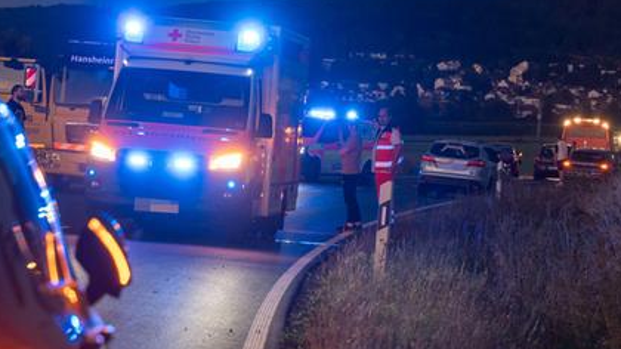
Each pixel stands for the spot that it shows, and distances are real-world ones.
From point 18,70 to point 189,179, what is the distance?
58.0ft

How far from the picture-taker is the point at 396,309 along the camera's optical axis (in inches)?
468

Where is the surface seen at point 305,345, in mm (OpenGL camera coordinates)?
(-41, -1347, -11700)

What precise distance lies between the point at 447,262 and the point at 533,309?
3561mm

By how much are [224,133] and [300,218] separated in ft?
25.2

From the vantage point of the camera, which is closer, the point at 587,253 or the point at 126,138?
the point at 587,253

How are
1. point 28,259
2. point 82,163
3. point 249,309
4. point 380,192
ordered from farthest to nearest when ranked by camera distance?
1. point 82,163
2. point 380,192
3. point 249,309
4. point 28,259

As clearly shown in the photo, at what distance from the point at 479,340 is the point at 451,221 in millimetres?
15202

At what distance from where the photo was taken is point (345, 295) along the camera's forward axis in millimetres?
13025

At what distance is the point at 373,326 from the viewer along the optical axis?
11133 mm

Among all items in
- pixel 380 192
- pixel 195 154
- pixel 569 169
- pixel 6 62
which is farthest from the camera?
pixel 569 169

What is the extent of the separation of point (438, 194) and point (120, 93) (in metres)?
22.6

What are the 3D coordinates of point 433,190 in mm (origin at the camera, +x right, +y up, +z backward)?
(3616, -457, -43602)

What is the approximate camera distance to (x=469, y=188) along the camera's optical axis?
4280 cm

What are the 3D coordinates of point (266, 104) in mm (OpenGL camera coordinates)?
(-634, 1019, -21643)

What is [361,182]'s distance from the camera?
140ft

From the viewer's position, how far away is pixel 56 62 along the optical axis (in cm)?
3444

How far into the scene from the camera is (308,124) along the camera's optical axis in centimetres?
4143

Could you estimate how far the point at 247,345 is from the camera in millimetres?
11759

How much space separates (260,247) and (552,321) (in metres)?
8.91

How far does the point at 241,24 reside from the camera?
71.1ft

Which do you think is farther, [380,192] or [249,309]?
[380,192]

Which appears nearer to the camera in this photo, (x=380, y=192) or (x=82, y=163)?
(x=380, y=192)
